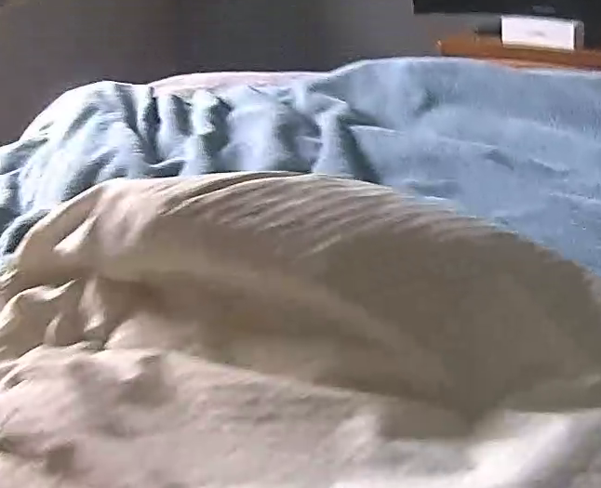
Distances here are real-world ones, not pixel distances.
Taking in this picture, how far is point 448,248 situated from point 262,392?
0.078 m

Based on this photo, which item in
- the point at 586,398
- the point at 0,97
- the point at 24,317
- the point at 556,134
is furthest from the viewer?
the point at 0,97

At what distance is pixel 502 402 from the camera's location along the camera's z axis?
0.569 ft

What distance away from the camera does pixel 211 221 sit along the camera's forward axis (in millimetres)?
204

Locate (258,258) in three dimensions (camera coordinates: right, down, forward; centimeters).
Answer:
(-1.4, 0.5, 19.7)

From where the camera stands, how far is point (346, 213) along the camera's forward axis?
0.650 ft

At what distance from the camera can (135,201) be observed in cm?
22.0

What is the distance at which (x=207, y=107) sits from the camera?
27.39 inches

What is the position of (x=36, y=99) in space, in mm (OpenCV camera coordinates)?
(-817, -469, 1592)

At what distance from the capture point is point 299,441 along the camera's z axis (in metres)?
0.165

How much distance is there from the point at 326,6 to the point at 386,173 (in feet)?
4.337

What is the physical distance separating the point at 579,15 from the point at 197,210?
4.259 feet

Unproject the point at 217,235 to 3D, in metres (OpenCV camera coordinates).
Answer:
(-0.029, -0.004, 0.202)

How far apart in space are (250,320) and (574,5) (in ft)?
4.296

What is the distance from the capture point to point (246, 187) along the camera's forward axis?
0.211 meters

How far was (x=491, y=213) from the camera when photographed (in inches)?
15.31

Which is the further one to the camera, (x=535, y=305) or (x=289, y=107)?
(x=289, y=107)

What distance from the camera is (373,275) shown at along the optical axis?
0.628ft

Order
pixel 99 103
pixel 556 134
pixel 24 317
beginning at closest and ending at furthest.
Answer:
pixel 24 317 → pixel 556 134 → pixel 99 103

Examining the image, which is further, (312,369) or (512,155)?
(512,155)

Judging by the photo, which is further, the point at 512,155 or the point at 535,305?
the point at 512,155

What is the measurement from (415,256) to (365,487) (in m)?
0.080

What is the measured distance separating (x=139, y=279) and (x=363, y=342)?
0.089m
